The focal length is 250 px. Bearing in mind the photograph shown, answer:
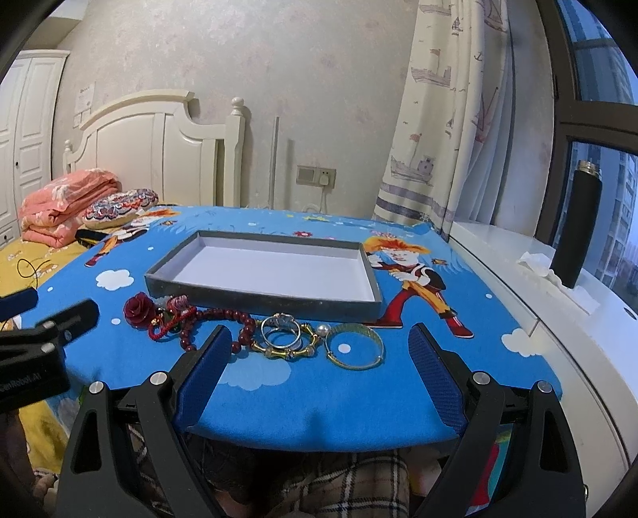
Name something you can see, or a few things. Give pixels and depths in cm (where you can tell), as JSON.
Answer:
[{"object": "curtain", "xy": [447, 120], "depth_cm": 60.0}, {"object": "gold bangle", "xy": [354, 346]}, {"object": "black bottle", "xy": [576, 226]}, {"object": "windowsill", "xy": [557, 302]}]

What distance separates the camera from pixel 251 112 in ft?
3.10

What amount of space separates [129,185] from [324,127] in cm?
112.4

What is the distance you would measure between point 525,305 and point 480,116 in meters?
0.45

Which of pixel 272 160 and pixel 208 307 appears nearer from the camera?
pixel 208 307

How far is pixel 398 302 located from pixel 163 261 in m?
0.33

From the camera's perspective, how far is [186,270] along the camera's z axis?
33.3cm

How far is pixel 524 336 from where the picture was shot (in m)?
0.26

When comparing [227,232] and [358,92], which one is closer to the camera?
[227,232]

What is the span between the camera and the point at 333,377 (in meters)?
0.20

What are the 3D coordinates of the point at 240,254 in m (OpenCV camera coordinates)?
(-0.134, -0.015, 0.397)

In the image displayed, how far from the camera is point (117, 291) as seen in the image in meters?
0.26

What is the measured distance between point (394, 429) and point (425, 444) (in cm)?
3.3

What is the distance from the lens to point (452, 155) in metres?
0.51

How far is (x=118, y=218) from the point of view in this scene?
685mm

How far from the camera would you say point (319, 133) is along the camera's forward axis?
0.99 meters

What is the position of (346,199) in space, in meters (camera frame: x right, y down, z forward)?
(0.117, -0.295, 1.113)

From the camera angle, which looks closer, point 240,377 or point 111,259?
point 240,377
